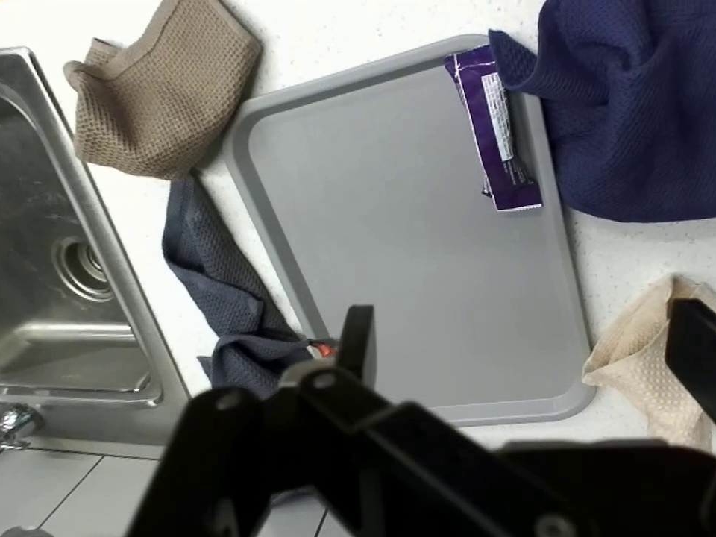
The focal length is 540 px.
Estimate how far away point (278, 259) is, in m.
0.58
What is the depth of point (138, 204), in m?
0.60
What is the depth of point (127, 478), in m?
0.81
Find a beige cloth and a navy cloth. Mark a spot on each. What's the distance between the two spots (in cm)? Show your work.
Beige cloth: pixel (157, 88), depth ≈ 49.6 cm
Navy cloth: pixel (714, 95), depth ≈ 41.8 cm
Gap across the image ≈ 46.6 cm
Depth gap = 49.6 - 41.8 = 7.8 cm
Distance = sqrt(gap across the image^2 + depth gap^2) = sqrt(46.6^2 + 7.8^2) = 47.2 cm
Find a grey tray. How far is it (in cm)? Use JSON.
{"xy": [386, 233], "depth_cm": 55.2}
